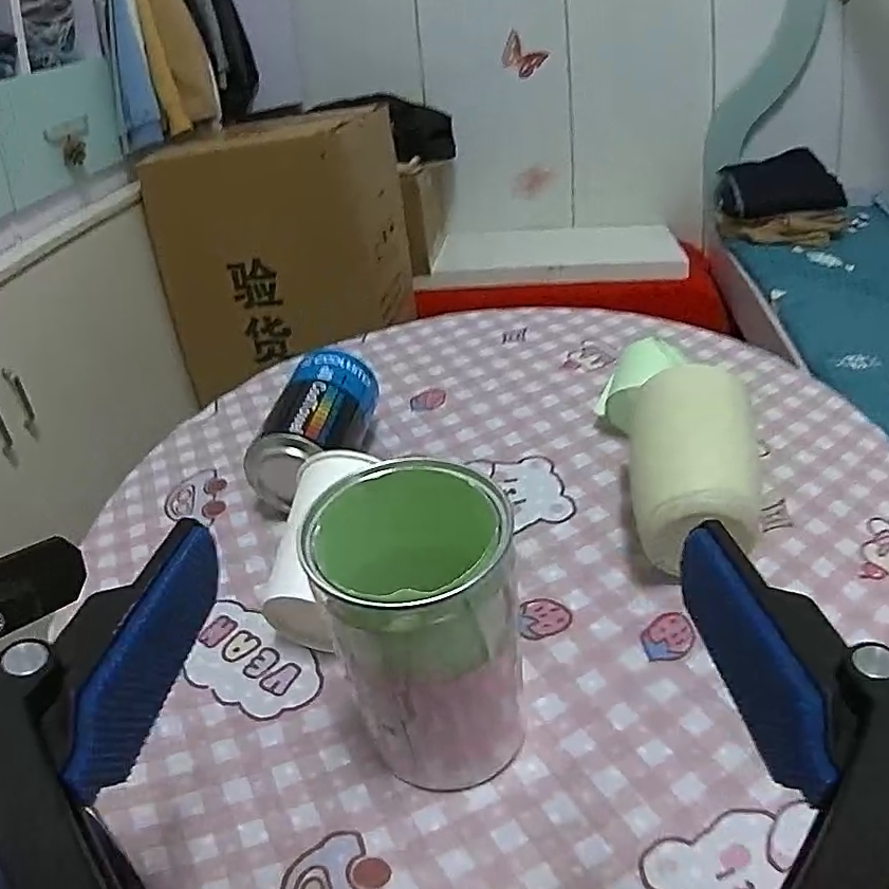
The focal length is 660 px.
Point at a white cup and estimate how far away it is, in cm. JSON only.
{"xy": [289, 607], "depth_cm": 28.4}
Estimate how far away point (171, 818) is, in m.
0.217
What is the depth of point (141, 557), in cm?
37.6
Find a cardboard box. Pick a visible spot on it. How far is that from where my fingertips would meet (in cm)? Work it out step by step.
Where the fingertips would meet: at (448, 533), depth ≈ 12.9 cm
Cardboard box: at (277, 225), depth ≈ 113.8 cm
Forward = object depth − fingertip depth = 113.8 − 12.9 = 100.9 cm
Right of the fingertips ≈ -30.0 cm
Down from the fingertips ≈ -26.6 cm
Total distance = √(forward² + right² + down²) = √(100.9² + (-30.0)² + (-26.6)²) = 108.6 cm
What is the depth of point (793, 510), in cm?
34.7
